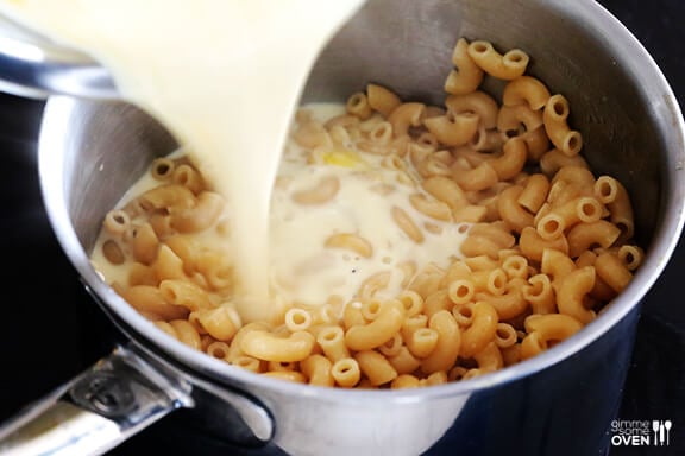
Which is further into the scene, the cooked pasta in pot near 391,238 or the spot at pixel 120,32? The cooked pasta in pot near 391,238.
Find the real distance, not the image one, between the spot at pixel 478,138 and the cooked pasta in pot near 391,238. No need to be exact. 5cm.
I'd like the distance from the camera to the spot at pixel 349,239. No need to be exact. 57cm.
Quick sanity check: the spot at pixel 478,138 more than 40cm out from the camera? Yes.
Work out how far the spot at pixel 366,139 is from the camera's viewpoint. No need to be exact. 61cm.
How far apart, point to point, are the spot at pixel 366,139 and the spot at pixel 349,239? No need to be exact. 6cm.
